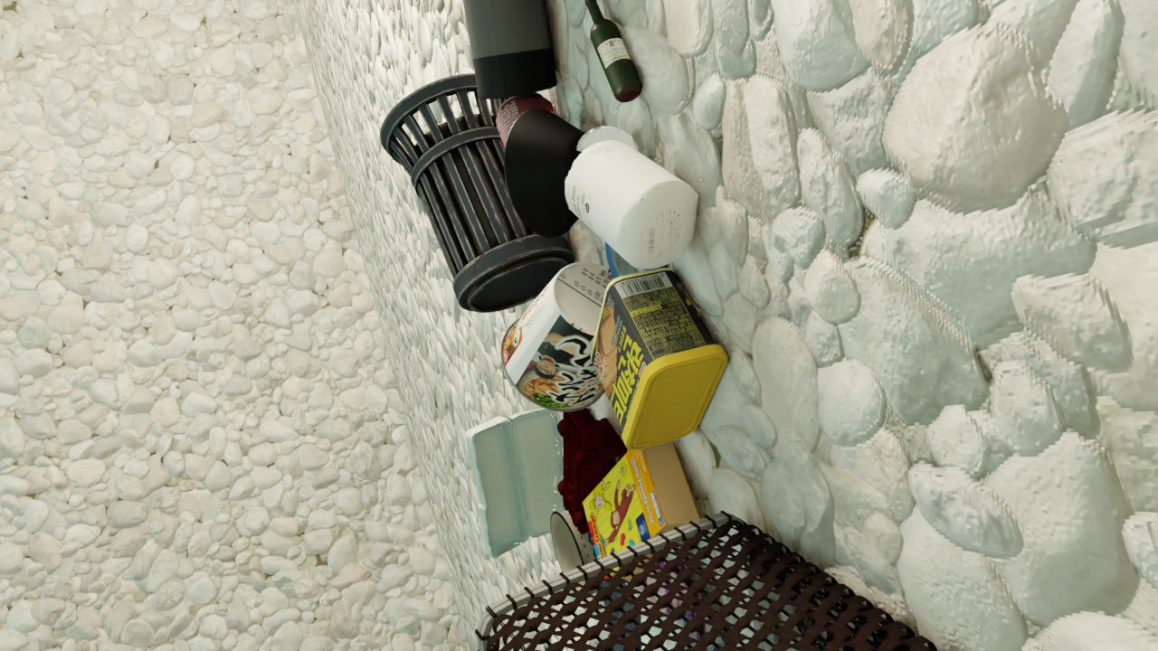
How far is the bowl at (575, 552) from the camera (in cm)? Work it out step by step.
Edge pixels: (555, 510), (581, 584)
Physical size: about 10.0 cm
Apparent size = sqrt((581 - 555)^2 + (584 - 510)^2) = 78 px
Focal length: about 830 px
Distance from the camera = focal length * physical size / apparent size = 830 * 10.0 / 78 = 106.4 cm
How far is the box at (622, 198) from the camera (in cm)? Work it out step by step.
Edge pixels: (576, 146), (691, 241)
Physical size: about 12.5 cm
Apparent size = sqrt((691 - 576)^2 + (241 - 146)^2) = 149 px
Distance from the camera = focal length * physical size / apparent size = 830 * 12.5 / 149 = 69.6 cm
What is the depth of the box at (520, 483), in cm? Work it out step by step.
Edge pixels: (499, 417), (522, 542)
Physical size: about 17.8 cm
Apparent size = sqrt((522 - 499)^2 + (542 - 417)^2) = 127 px
Distance from the camera = focal length * physical size / apparent size = 830 * 17.8 / 127 = 116.3 cm
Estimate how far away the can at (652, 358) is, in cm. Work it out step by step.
Edge pixels: (660, 268), (660, 444)
Physical size: about 15.4 cm
Apparent size = 444 - 268 = 176 px
Distance from the camera = focal length * physical size / apparent size = 830 * 15.4 / 176 = 72.6 cm
